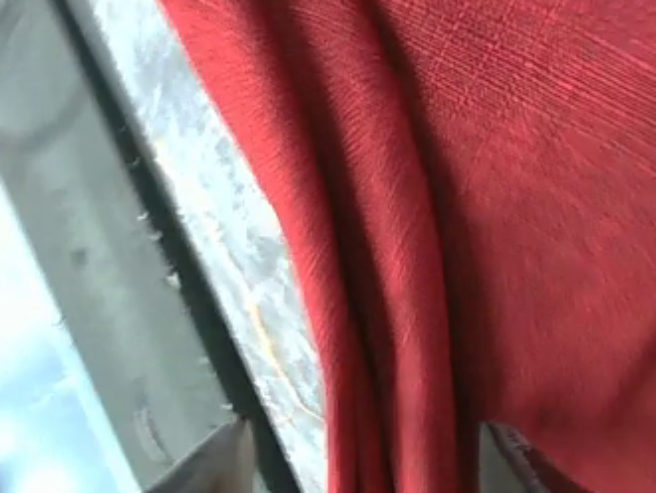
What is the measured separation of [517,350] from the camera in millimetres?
155

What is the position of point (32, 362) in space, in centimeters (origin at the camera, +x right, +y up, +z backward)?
(-15.9, -6.3, -42.6)

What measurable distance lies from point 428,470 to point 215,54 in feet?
0.313

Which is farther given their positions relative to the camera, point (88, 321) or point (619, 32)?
point (88, 321)

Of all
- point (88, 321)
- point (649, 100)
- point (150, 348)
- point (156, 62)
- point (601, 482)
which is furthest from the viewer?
point (88, 321)

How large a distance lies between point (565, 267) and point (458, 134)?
0.106ft

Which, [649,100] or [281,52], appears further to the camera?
[281,52]

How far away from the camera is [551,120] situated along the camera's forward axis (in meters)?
0.137

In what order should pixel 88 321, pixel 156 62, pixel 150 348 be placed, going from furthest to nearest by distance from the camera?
pixel 88 321 → pixel 150 348 → pixel 156 62

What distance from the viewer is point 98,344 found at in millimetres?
340

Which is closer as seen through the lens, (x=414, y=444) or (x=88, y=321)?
(x=414, y=444)

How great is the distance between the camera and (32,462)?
0.496 meters

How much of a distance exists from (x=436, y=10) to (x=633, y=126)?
0.134 ft

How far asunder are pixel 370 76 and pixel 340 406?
7.0 cm

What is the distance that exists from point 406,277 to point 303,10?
2.16 inches

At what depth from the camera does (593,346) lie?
14.3cm

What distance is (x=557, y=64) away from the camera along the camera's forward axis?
0.438 ft

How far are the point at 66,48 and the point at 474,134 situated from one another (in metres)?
0.189

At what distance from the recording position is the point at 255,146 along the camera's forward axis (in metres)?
0.164

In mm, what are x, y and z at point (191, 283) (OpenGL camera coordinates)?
(-47, -13, -274)

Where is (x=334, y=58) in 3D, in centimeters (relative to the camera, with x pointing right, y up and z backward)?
(0.2, 3.6, -15.4)

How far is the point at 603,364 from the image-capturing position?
0.143m

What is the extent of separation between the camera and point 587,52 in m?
0.129
